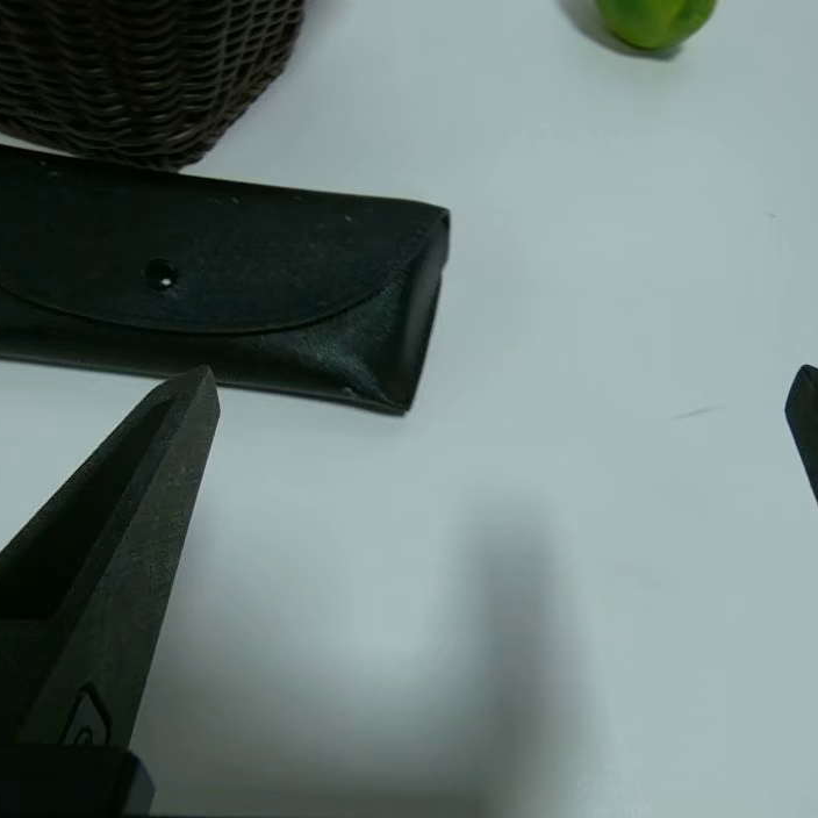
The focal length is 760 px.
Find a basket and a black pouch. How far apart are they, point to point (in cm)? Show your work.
Basket: pixel (116, 79), depth ≈ 25.7 cm
Black pouch: pixel (116, 268), depth ≈ 21.7 cm
Difference across the image ≈ 7.5 cm
Depth difference = 25.7 - 21.7 = 4.0 cm
Total distance = √(difference across the image² + depth difference²) = √(7.5² + 4.0²) = 8.5 cm
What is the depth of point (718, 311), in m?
0.289
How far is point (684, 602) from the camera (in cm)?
21.2
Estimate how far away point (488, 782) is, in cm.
17.6
